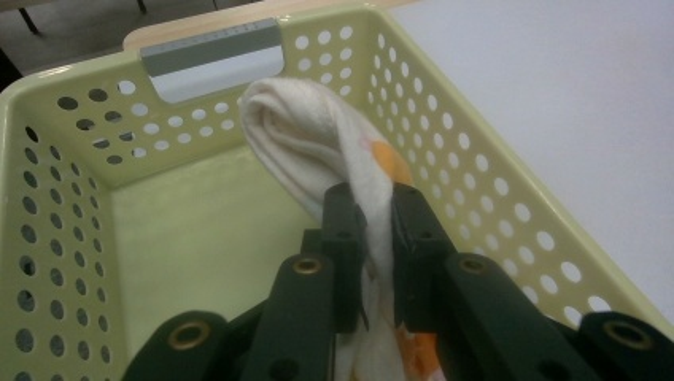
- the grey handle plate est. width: 3.3 centimetres
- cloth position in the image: (313, 138)
